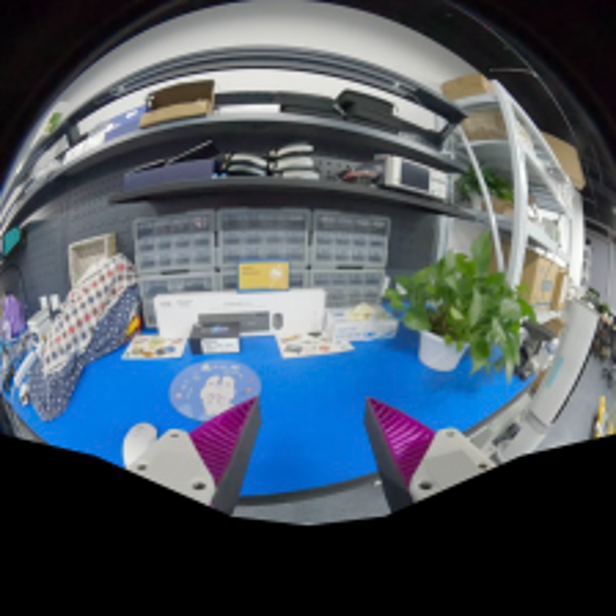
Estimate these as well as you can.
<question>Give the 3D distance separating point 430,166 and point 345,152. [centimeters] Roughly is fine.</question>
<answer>37cm</answer>
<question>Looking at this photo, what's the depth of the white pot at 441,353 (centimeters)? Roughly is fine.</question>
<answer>55cm</answer>
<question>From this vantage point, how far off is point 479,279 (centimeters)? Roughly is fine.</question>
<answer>49cm</answer>
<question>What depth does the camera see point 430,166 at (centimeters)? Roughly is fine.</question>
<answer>79cm</answer>
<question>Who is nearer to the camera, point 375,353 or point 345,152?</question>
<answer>Point 375,353</answer>
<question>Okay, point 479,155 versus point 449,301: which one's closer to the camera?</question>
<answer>Point 449,301</answer>
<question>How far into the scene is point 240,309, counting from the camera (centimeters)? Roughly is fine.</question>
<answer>69cm</answer>
